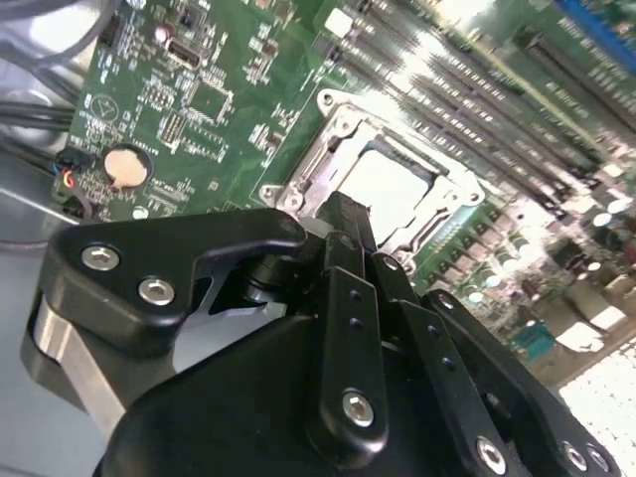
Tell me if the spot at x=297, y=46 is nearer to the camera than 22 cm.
Yes
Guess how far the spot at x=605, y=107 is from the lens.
18.3 cm
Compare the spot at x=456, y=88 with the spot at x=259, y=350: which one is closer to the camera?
The spot at x=259, y=350
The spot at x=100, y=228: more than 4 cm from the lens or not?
Yes
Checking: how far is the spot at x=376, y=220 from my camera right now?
20.9 cm
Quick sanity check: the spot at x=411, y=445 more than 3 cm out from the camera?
Yes
